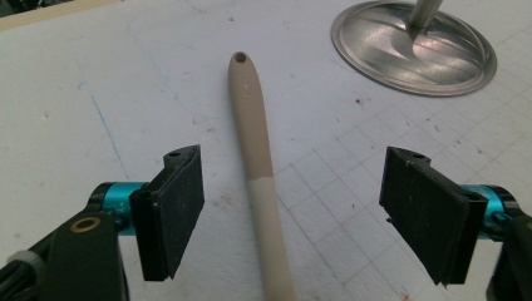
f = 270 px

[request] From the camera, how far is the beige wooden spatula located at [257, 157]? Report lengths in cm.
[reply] 16.8 centimeters.
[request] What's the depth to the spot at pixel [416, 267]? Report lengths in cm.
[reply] The depth is 14.1 centimeters.
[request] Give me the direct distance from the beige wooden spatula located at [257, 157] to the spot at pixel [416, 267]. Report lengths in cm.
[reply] 10.5 centimeters or so.
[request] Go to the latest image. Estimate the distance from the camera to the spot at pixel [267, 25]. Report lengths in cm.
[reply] That's 26.8 centimeters.
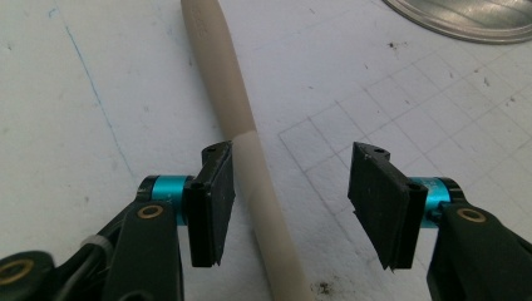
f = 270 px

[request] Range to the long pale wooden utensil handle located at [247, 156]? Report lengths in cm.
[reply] About 11.1 centimeters.
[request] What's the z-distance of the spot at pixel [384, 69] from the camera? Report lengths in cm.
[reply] The spot at pixel [384, 69] sits about 16.3 centimeters away.
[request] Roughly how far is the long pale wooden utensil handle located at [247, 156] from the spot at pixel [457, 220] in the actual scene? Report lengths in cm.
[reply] 7.2 centimeters
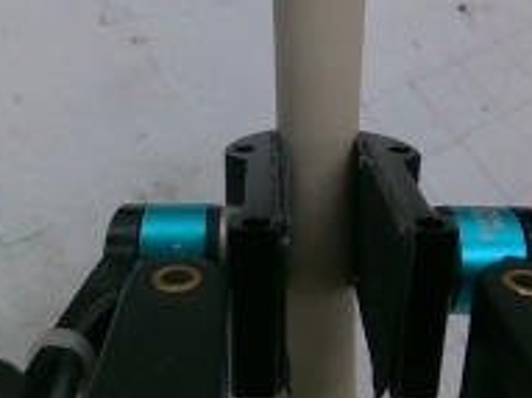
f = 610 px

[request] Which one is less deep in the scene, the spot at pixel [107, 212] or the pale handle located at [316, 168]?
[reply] The pale handle located at [316, 168], I think.
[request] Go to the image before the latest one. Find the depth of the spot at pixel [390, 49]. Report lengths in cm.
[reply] Close to 17.1 centimeters.
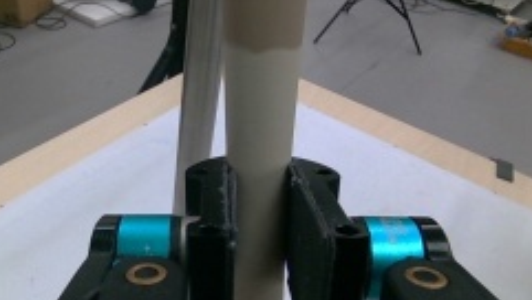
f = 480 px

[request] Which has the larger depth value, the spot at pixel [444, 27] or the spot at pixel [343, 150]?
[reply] I'd go with the spot at pixel [444, 27].
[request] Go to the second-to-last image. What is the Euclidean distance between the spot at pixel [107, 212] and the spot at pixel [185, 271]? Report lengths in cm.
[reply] Looks like 9.3 centimeters.
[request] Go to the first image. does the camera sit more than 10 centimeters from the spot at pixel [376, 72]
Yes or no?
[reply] yes
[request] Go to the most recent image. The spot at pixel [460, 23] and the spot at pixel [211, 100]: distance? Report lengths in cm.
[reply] It's about 324.8 centimeters.
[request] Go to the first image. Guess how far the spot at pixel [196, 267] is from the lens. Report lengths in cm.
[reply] It's 13.9 centimeters away.
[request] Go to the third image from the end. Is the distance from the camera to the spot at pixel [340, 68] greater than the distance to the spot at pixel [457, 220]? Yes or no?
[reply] yes
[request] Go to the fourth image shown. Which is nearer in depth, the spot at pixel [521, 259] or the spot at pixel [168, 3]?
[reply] Pretty sure it's the spot at pixel [521, 259].
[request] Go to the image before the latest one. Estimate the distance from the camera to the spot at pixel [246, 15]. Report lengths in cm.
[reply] It's 19.8 centimeters away.
